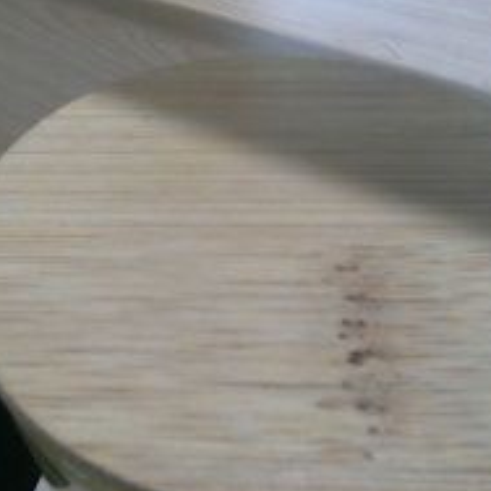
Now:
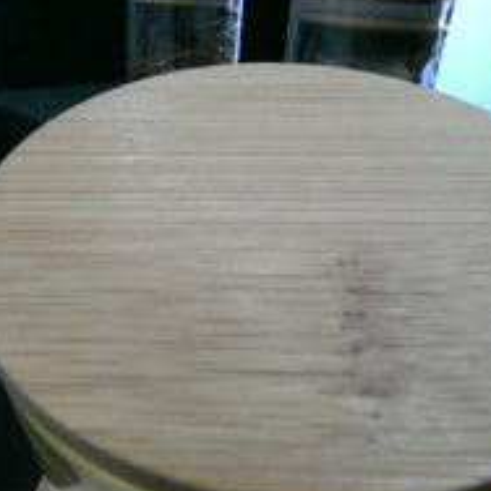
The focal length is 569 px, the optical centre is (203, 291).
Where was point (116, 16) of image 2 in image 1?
out of view
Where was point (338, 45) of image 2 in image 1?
out of view
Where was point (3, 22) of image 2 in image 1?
out of view
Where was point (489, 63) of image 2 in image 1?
out of view
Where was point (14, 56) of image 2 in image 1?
out of view
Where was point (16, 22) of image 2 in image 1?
out of view
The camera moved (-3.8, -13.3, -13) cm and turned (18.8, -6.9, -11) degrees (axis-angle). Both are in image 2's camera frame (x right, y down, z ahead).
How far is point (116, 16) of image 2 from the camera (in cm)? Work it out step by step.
In image 1: out of view, so can't triangulate
Depth by eye ≈ 138.5 cm
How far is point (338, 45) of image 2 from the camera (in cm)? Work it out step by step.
In image 1: out of view, so can't triangulate
Depth by eye ≈ 21.9 cm
